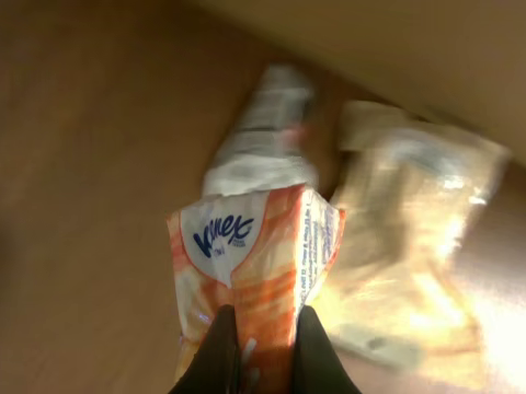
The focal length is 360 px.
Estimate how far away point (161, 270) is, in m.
0.28
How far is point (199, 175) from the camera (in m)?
0.30
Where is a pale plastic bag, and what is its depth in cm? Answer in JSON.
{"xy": [424, 170], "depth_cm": 30.4}
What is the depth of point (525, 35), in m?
0.24
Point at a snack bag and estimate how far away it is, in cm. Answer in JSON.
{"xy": [255, 240], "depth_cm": 8.5}
